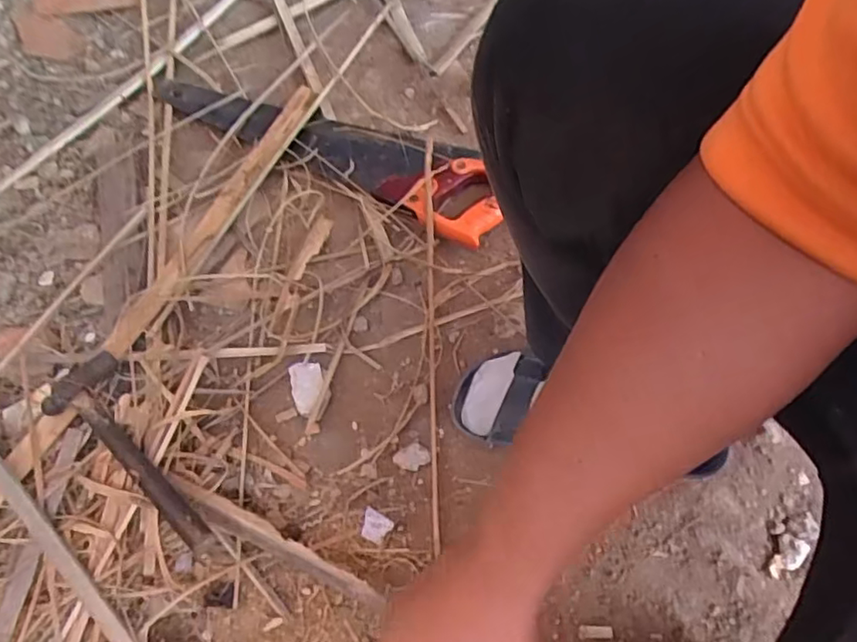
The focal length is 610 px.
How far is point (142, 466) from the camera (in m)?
0.557
